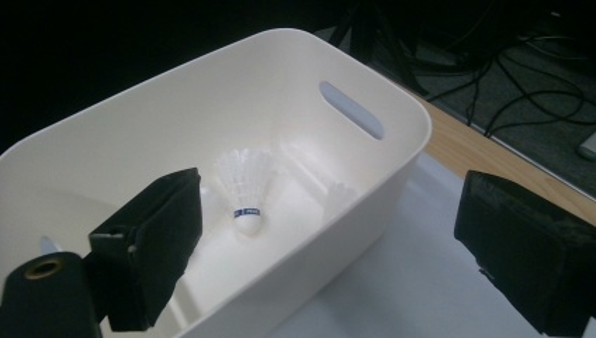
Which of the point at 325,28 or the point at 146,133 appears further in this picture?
the point at 325,28

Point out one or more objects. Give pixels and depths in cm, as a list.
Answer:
- white shuttlecock (246,190): 35.0 cm

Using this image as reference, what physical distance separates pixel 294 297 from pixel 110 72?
100.4 centimetres

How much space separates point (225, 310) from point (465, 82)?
1546 millimetres

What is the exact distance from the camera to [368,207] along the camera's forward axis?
0.188 m

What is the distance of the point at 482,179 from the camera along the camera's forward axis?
7.9 cm

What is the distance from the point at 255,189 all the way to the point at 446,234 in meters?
0.207

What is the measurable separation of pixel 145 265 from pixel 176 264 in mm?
14

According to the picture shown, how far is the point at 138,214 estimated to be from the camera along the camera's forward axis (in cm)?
6.5

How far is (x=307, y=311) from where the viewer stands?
0.269 metres

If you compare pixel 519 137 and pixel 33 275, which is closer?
pixel 33 275

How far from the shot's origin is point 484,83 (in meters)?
1.375

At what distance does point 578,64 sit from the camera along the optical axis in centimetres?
139.7

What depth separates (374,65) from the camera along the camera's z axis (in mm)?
1473

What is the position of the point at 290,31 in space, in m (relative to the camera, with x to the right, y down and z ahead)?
(-0.007, -0.124, 0.277)

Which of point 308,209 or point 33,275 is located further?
point 308,209

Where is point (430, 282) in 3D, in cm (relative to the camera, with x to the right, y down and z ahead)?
(12.2, 10.4, 27.7)

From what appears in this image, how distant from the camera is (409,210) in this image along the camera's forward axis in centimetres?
32.2
